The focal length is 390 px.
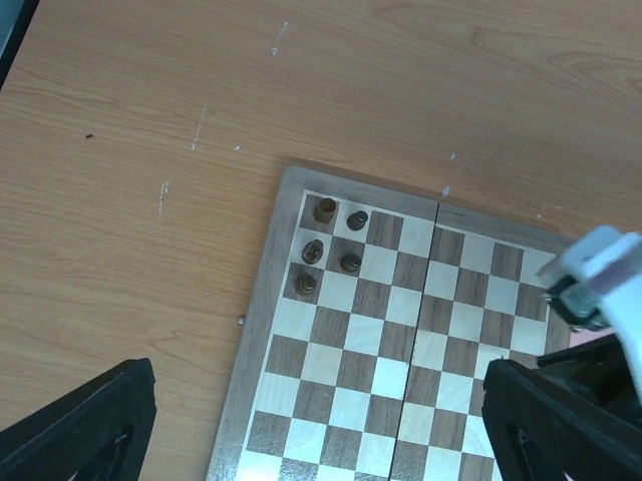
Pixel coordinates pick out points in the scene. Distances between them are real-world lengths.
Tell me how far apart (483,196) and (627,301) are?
229 millimetres

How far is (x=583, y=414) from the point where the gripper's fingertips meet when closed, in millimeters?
54

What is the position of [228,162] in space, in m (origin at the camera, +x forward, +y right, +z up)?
(0.365, -0.083, 0.074)

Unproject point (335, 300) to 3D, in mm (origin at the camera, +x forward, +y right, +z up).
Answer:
(333, 15, -49)

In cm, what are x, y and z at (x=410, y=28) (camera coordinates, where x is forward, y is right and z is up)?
(40.9, 9.8, 22.5)

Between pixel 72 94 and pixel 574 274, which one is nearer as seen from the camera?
pixel 574 274

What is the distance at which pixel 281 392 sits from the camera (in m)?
0.317

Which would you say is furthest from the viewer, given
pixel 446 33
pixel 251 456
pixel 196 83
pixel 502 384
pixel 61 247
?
pixel 446 33

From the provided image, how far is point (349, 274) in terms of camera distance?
0.338 meters

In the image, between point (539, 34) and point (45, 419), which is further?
point (539, 34)

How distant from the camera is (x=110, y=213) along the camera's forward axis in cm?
34.5

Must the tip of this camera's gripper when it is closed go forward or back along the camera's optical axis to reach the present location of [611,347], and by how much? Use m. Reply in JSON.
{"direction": "forward", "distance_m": 0.116}

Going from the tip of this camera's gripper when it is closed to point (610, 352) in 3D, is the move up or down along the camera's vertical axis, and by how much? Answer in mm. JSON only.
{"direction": "down", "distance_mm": 25}

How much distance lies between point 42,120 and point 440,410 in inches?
17.05

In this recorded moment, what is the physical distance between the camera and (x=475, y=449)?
0.329 m

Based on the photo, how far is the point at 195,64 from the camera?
37.5 centimetres

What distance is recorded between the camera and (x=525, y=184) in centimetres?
39.8

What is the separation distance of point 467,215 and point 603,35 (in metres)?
0.288

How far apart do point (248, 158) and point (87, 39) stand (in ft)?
0.621

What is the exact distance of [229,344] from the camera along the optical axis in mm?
341

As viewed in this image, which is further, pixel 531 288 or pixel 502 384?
pixel 531 288

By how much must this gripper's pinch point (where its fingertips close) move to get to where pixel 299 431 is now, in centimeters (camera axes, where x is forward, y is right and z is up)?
(21.8, -1.5, -11.7)

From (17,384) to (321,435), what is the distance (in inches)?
9.85

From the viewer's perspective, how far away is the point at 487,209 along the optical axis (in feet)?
1.277

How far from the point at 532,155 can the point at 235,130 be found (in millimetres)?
303

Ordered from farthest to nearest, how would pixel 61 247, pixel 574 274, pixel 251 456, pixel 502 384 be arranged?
pixel 61 247 → pixel 251 456 → pixel 574 274 → pixel 502 384

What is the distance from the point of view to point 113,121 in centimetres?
35.7
